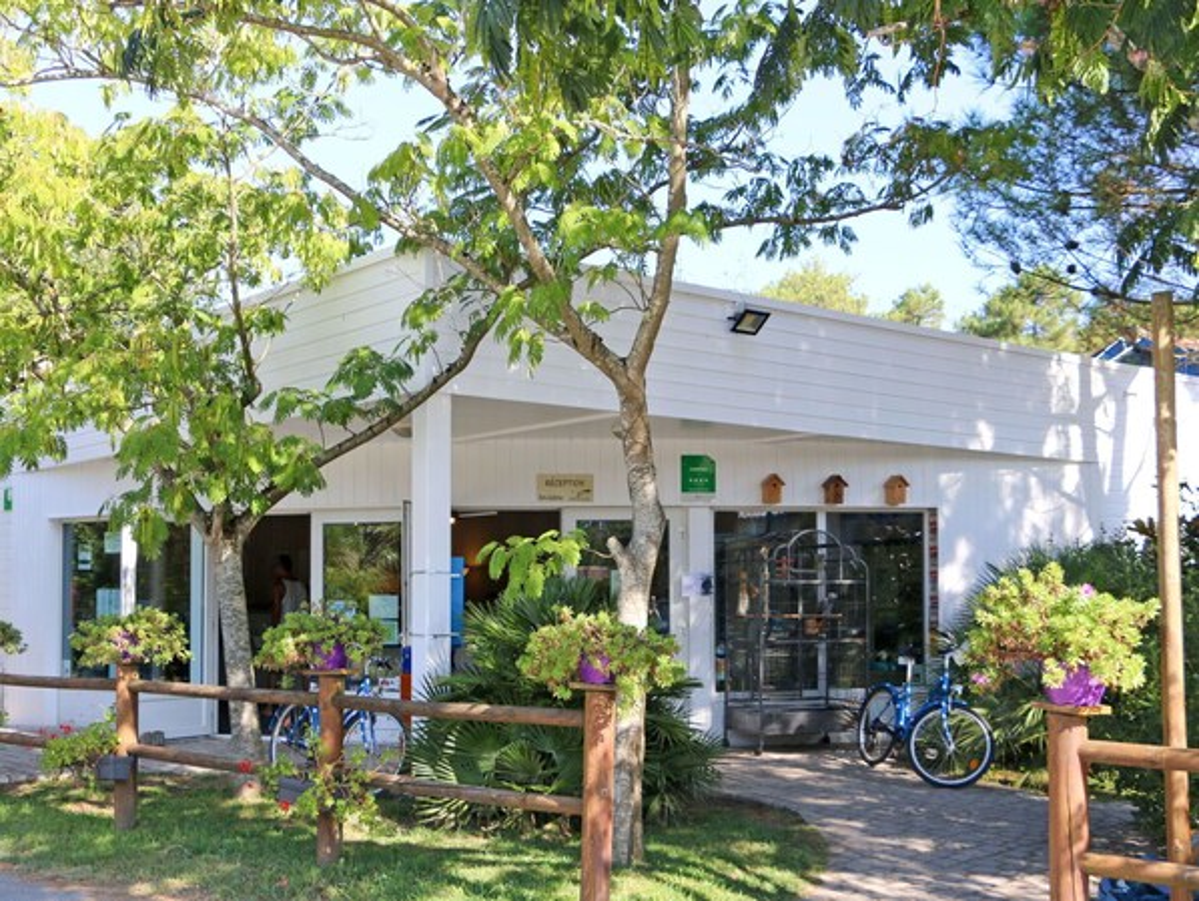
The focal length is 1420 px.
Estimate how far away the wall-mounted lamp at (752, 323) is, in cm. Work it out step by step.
Endpoints: (728, 318), (769, 317)
Real size ~ 32.6 cm
Apparent size = sqrt((769 - 728)**2 + (318 - 317)**2) = 41 px
Depth = focal length * real size / apparent size = 1420 * 32.6 / 41 = 1129.1 cm
